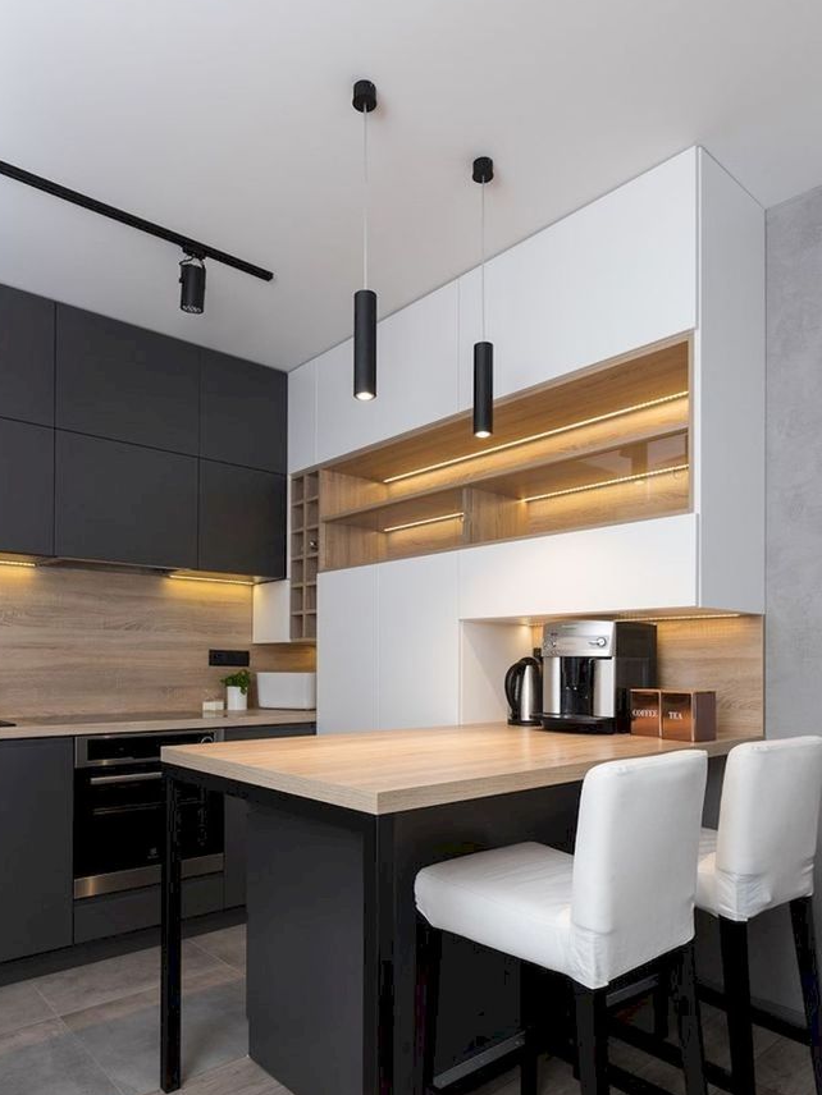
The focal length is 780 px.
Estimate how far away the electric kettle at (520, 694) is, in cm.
283.2
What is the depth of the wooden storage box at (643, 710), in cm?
247.5
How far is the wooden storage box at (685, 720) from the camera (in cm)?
239.3
